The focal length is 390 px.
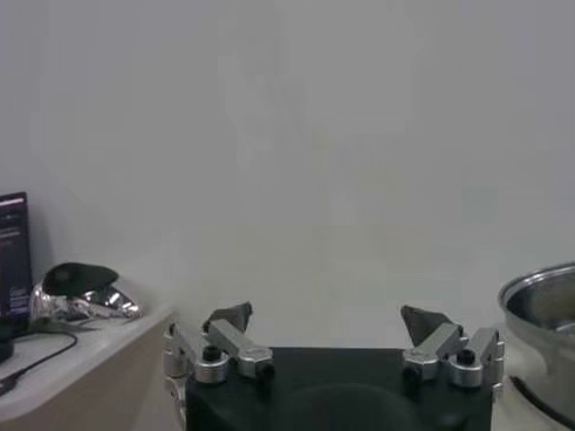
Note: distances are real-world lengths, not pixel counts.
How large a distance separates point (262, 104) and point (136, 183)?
0.918ft

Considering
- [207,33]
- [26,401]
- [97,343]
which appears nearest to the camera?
[26,401]

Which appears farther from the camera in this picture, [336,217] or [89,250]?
[89,250]

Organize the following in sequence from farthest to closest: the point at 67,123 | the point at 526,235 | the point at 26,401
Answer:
the point at 67,123 → the point at 526,235 → the point at 26,401

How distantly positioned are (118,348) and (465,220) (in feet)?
1.903

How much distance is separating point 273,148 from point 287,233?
6.06 inches

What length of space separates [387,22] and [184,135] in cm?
40.5

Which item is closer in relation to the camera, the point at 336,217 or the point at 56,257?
the point at 336,217

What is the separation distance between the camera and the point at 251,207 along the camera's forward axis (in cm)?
70.3

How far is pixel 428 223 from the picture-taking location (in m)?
0.650

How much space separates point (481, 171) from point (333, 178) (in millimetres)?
252

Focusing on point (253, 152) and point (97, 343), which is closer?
point (97, 343)

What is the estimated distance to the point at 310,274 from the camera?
0.692m

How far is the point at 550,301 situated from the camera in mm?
424

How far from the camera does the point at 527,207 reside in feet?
2.034

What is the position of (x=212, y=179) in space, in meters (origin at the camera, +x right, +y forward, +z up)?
(-0.135, 0.713, 0.065)

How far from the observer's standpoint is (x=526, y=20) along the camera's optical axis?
23.55 inches

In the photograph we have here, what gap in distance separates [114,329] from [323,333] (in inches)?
13.75

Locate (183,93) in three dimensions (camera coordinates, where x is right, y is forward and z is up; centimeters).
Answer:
(-18.8, 71.0, 22.1)

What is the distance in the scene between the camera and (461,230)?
0.641 meters

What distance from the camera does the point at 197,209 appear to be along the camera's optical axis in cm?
72.2

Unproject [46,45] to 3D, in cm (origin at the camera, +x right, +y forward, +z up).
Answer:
(-45.2, 75.0, 32.0)

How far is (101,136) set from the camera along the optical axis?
74.6 centimetres
